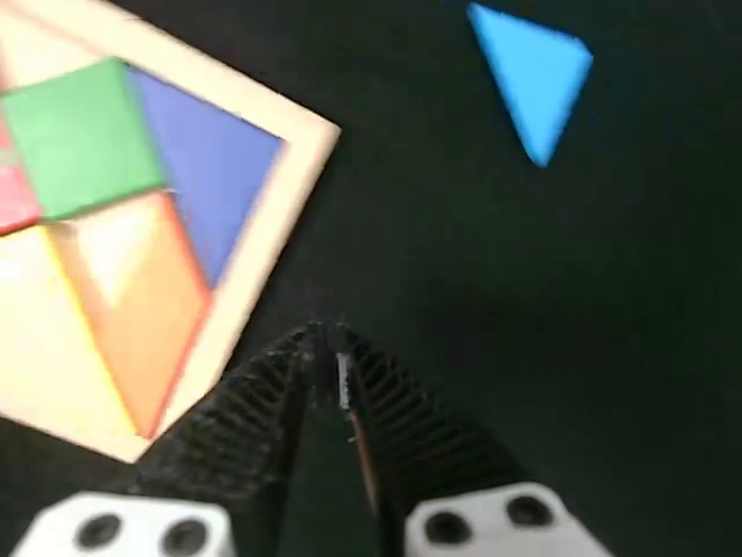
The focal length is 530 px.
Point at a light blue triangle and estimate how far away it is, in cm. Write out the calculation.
Position in the image: (533, 71)
Opposite edges: (500, 88), (588, 50)
Span in pixels = sqrt((588 - 500)^2 + (88 - 50)^2) = 96 px
Actual span ≈ 2.9 cm
Depth = focal length * actual span / span in pixels = 530 * 2.9 / 96 = 16.0 cm
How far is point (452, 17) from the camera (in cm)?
15.5
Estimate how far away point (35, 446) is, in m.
0.17
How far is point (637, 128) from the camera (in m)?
0.17
